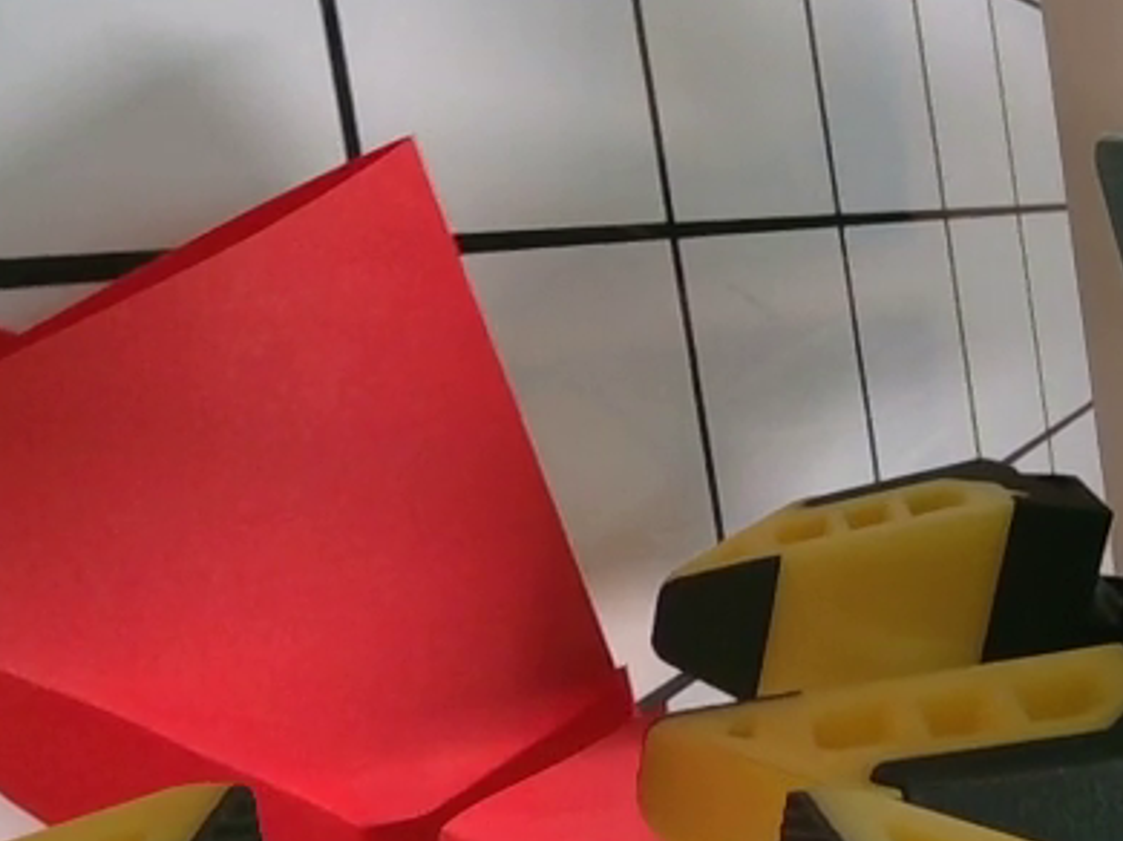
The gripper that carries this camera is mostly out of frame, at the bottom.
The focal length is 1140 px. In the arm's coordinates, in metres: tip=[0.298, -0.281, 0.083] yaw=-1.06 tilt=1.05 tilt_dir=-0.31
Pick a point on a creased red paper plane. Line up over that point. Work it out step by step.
Creased red paper plane: pixel (211, 525)
Where the gripper would land: (62, 768)
Offset right in the picture ≈ 0.011 m
Offset up in the picture ≈ 0.029 m
Picture right, in the arm's axes = (cos(yaw), sin(yaw)) = (cos(-1.06), sin(-1.06)) = (0.489, -0.872)
Picture up, in the arm's axes = (-sin(yaw), cos(yaw)) = (0.872, 0.489)
Move = offset right × picture right + offset up × picture up = 0.011 × (0.489, -0.872) + 0.029 × (0.872, 0.489) = (0.031, 0.005) m
Target = tip + move = (0.298, -0.281) + (0.031, 0.005) = (0.329, -0.276) m
Length of the move = √(0.031² + 0.005²) = 0.031 m
Lined up before the move (within 0.02 m)? 0.031 ≥ 0.02, so no
